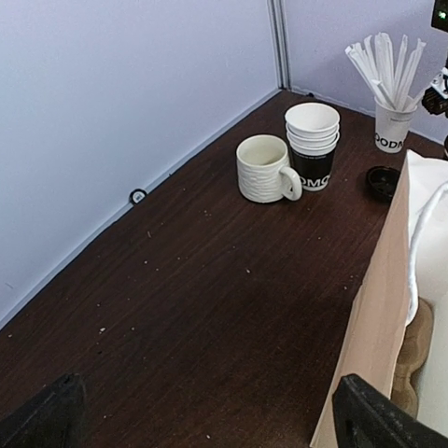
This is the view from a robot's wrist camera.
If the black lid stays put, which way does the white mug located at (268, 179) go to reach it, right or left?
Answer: right
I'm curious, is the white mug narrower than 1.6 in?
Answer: nope
